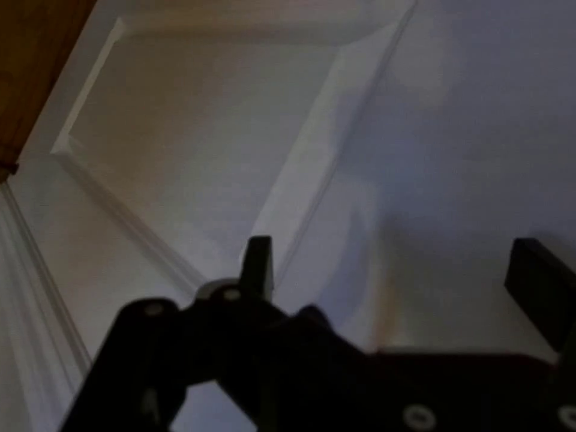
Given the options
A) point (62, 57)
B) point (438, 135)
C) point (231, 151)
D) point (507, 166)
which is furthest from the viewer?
point (62, 57)

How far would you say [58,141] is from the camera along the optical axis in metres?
0.74

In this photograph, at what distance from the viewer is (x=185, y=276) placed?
1.132 ft

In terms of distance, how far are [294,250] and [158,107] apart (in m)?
0.31

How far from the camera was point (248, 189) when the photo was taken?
32.7cm

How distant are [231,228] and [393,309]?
0.500ft

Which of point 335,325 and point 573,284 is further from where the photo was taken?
point 335,325

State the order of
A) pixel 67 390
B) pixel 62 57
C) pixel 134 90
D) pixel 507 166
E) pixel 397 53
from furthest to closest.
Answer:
pixel 62 57
pixel 134 90
pixel 67 390
pixel 397 53
pixel 507 166

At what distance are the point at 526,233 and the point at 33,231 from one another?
66.7 cm

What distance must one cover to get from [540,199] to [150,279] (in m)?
0.30

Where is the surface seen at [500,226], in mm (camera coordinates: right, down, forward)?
(92, 5, 185)

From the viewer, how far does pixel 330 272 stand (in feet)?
0.80

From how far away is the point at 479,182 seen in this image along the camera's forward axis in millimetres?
199

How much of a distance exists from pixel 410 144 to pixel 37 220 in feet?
2.00

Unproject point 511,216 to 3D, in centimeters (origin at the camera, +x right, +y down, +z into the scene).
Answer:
(9.6, 0.0, 18.4)

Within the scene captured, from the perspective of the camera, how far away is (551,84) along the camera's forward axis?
0.19 meters

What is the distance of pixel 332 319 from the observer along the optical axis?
0.23 metres

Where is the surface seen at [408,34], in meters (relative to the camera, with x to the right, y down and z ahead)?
(0.073, -0.110, 0.263)

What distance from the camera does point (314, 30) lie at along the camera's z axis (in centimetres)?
33.6

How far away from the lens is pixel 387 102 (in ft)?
0.84

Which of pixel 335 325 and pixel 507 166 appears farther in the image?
pixel 335 325

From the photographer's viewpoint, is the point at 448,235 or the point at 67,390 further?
the point at 67,390

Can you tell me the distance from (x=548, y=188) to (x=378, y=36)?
0.15m
